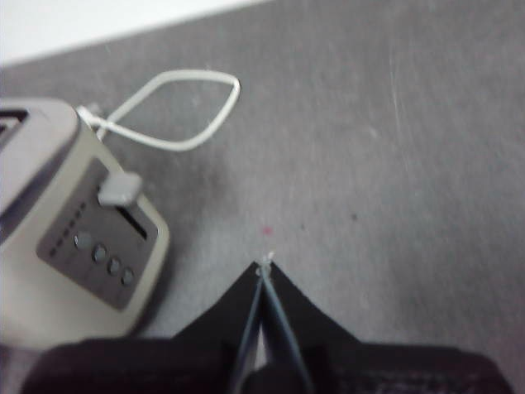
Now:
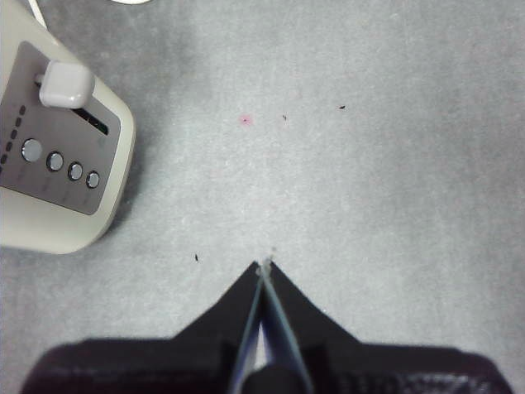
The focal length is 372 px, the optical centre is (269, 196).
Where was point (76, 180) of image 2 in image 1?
[113, 274]
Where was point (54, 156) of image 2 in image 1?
[99, 248]
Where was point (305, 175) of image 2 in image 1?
[323, 278]
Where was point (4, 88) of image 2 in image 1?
[72, 187]
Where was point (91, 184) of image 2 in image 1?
[125, 280]
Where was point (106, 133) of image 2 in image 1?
[145, 238]
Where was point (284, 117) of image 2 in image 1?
[302, 227]
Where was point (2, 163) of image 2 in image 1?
[57, 246]
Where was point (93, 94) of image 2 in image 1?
[139, 205]
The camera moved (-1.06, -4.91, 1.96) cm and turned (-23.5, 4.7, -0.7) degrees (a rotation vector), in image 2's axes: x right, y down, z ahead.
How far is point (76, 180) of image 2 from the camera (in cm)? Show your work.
Same point in image 1: (113, 274)
Lens distortion: small
Corrected for the turn = (113, 274) rotated by (23.5, -4.7, 0.7) degrees = (75, 117)
Shift in y = 117 − 180 = -63 px
Pixels from centre = 117 − 196 = -79 px
Depth = (focal length × move down − pixels from centre × move ahead) / shift = (372 × (-4.91) − (-79) × 1.96) / (-63) = (-1826.52 − (-154.84)) / (-63) = -1671.68 / (-63) = 26.5 cm
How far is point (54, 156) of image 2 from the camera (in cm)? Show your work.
Same point in image 1: (99, 248)
Lens distortion: small
Corrected for the turn = (99, 248) rotated by (23.5, -4.7, 0.7) degrees = (55, 89)
Shift in y = 89 − 156 = -67 px
Pixels from centre = 89 − 196 = -107 px
Depth = (focal length × move down − pixels from centre × move ahead) / shift = (372 × (-4.91) − (-107) × 1.96) / (-67) = (-1826.52 − (-209.72)) / (-67) = -1616.8 / (-67) = 24.1 cm
